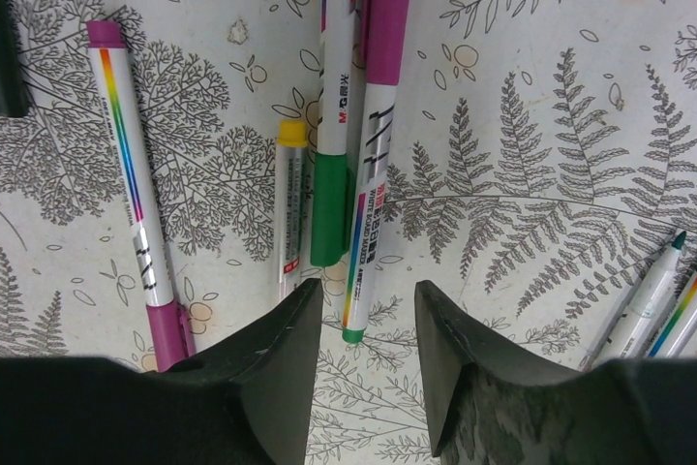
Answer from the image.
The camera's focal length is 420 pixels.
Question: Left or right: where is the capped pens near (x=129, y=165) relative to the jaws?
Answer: Left

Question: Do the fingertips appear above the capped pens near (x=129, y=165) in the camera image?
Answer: No

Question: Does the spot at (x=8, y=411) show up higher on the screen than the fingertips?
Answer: No

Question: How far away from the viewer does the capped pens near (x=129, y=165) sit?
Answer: 0.140 metres

